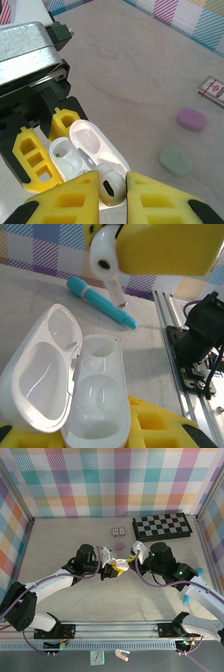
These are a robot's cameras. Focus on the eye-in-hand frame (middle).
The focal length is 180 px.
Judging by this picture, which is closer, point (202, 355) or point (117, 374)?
point (117, 374)

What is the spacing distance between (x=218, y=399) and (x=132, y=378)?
17.8 cm

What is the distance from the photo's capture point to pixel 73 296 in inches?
20.43

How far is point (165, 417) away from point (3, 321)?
40.4 centimetres

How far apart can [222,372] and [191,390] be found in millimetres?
128

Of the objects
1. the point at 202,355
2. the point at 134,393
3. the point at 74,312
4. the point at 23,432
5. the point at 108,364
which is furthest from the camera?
the point at 74,312

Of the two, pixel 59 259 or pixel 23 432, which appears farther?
pixel 59 259

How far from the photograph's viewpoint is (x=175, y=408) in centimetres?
33.8

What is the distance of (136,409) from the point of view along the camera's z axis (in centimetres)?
7.1

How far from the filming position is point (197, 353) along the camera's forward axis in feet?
1.335

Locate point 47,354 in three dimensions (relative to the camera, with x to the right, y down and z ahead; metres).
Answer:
(-0.023, 0.007, 0.063)

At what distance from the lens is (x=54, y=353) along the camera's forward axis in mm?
66

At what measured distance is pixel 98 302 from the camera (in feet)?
1.610

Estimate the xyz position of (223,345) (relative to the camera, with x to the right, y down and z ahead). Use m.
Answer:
(0.202, 0.017, 0.353)

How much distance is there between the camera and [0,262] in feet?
2.062

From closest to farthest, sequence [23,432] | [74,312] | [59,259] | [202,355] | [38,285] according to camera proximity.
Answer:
[23,432], [202,355], [74,312], [38,285], [59,259]

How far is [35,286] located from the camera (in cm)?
50.6

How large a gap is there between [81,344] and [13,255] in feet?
2.268

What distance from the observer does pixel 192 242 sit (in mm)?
60

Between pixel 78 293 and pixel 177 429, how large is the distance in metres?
0.480

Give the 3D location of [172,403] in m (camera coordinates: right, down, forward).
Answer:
(0.110, 0.123, 0.345)

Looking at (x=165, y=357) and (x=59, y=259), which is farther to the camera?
(x=59, y=259)
